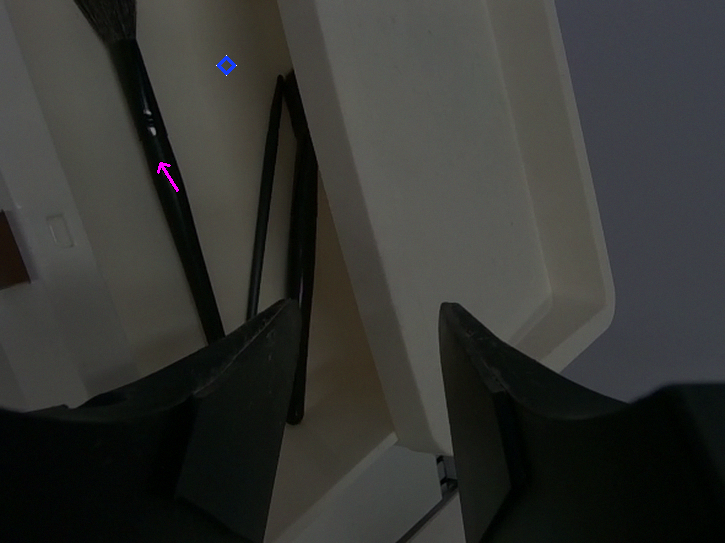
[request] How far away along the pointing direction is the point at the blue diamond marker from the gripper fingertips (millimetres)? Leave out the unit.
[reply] 151
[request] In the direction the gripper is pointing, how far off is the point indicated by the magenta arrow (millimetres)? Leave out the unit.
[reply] 76
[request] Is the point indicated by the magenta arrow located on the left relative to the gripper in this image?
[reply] yes
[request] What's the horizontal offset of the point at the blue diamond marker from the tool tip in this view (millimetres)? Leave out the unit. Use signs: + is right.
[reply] -79
